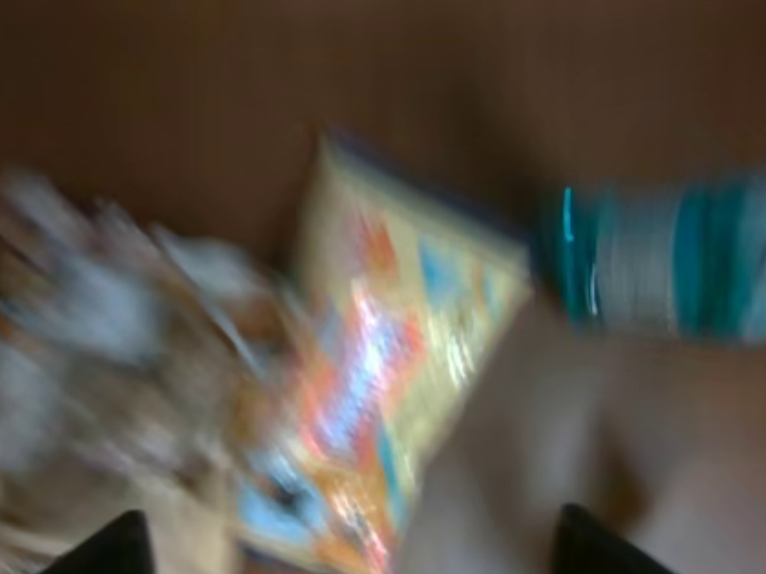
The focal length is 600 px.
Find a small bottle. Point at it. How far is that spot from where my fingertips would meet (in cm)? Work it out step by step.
Where the fingertips would meet: pixel (351, 540), depth ≈ 9.5 cm
Small bottle: pixel (686, 262), depth ≈ 31.1 cm
Ahead = object depth - fingertip depth = 31.1 - 9.5 = 21.6 cm
Right of the fingertips ≈ 17.4 cm
Down from the fingertips ≈ -7.0 cm
Total distance = √(ahead² + right² + down²) = √(21.6² + 17.4² + (-7.0)²) = 28.6 cm
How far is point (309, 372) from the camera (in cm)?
33.0
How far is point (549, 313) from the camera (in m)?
0.411
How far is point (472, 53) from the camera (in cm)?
38.1
